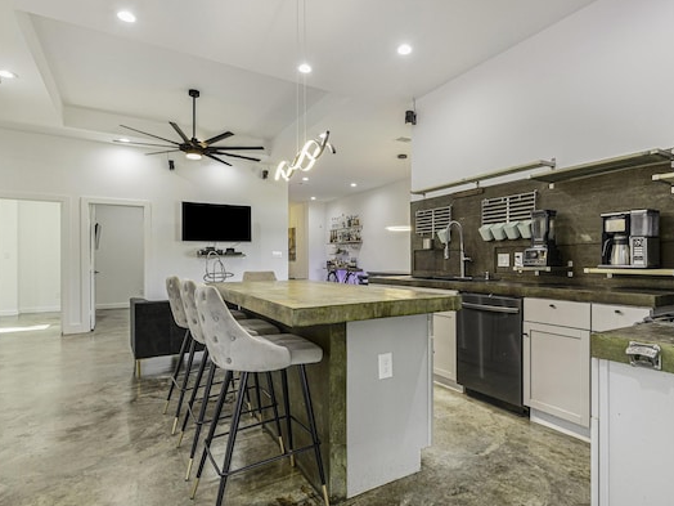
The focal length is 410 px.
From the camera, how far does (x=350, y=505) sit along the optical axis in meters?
1.95

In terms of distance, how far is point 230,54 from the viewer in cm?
375

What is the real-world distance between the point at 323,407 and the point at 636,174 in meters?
2.54

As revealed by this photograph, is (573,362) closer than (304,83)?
Yes

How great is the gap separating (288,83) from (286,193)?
11.1ft

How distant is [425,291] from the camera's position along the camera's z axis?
7.39 feet

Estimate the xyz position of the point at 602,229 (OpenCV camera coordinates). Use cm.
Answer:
(190, -17, 281)

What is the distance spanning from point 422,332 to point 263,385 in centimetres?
139

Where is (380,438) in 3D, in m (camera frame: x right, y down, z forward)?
(0.22, 0.94, 2.08)

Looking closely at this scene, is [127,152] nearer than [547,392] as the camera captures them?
No

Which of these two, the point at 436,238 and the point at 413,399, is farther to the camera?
the point at 436,238

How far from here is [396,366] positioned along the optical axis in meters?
2.11

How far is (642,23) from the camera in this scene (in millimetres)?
2584

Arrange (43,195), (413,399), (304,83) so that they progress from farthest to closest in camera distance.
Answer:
(43,195) > (304,83) > (413,399)

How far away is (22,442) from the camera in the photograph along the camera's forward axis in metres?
2.79

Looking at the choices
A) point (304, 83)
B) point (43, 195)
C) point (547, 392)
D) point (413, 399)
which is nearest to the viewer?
point (413, 399)

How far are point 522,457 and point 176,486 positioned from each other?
75.3 inches

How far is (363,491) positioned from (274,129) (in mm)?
6127

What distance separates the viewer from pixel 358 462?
2029 mm

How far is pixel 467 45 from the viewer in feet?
11.4

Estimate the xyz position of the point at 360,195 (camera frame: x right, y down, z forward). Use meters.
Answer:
(0.67, -1.58, 11.09)

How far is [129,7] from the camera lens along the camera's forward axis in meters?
3.09

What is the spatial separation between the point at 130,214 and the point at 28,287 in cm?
242
